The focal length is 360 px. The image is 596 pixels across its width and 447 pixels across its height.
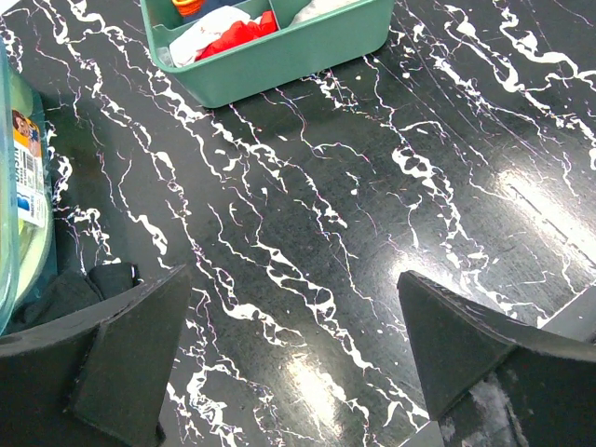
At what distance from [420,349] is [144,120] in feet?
1.309

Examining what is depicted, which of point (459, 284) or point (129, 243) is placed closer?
point (459, 284)

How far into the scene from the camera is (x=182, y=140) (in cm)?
40.0

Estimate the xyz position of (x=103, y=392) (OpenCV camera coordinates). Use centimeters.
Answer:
(-4.6, 3.9, 8.4)

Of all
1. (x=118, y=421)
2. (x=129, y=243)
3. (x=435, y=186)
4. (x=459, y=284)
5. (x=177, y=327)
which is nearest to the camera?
(x=118, y=421)

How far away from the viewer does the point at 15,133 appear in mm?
364

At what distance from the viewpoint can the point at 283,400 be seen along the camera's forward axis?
326mm

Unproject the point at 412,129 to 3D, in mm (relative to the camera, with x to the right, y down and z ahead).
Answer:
(112, -97, 360)

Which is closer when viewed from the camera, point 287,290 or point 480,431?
point 480,431

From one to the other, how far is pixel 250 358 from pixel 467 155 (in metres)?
0.283

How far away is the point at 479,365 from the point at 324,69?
1.176 feet

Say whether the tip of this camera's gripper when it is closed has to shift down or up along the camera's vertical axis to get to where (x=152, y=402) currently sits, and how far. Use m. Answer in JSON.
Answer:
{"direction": "down", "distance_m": 0.035}

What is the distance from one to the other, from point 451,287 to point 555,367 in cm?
28.3

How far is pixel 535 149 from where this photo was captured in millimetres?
337

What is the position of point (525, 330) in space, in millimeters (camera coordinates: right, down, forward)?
(53, 24, 85)

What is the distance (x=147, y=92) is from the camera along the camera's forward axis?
1.384 ft

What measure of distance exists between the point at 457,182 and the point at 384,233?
0.279 ft

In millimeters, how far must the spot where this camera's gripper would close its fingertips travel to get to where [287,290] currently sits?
202

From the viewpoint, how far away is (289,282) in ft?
1.141

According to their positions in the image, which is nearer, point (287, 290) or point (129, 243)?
point (287, 290)

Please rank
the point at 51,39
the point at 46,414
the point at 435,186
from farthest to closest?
the point at 51,39, the point at 435,186, the point at 46,414

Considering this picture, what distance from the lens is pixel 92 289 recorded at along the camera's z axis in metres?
0.363

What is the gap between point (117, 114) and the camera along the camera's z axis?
0.422 metres

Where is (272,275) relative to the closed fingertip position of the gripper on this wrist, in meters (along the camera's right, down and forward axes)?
(-0.024, 0.027, 0.203)

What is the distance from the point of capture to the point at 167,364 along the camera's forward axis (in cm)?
12.4

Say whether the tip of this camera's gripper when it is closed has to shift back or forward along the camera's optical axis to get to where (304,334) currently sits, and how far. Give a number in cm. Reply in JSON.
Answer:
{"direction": "forward", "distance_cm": 18.6}

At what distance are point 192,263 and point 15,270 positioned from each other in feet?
0.488
